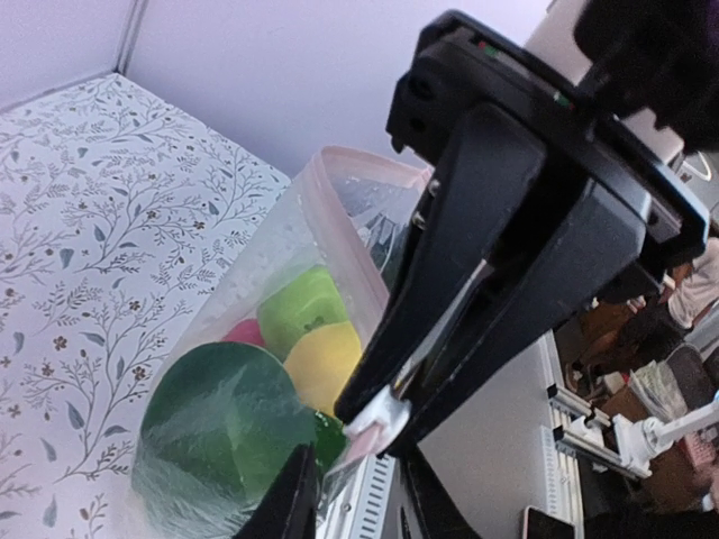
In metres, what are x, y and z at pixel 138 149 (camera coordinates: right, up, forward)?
(-0.379, 0.200, 0.576)

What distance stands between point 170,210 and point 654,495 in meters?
1.552

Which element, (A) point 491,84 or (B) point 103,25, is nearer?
(A) point 491,84

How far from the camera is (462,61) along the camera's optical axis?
0.081 m

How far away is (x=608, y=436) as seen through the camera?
0.751 metres

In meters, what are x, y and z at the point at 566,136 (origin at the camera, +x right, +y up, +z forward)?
(0.049, 0.030, 0.077)

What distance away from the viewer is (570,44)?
7.1 centimetres

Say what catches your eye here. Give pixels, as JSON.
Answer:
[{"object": "yellow fruit", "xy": [327, 364]}, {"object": "zip-top bag", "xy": [294, 215]}, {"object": "zipper", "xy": [345, 241]}, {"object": "dark green vegetable", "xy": [215, 431]}]

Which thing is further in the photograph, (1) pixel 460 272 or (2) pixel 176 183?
(2) pixel 176 183

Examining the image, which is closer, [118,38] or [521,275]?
[521,275]

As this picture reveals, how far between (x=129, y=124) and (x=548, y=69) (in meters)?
0.742

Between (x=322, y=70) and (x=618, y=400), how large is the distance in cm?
136.5

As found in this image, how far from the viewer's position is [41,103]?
0.505 meters

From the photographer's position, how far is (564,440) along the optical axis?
641 millimetres

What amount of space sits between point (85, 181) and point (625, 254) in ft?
2.053

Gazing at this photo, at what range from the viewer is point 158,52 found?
71.2 centimetres

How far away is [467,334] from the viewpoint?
0.083 meters

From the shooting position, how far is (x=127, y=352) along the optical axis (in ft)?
1.191
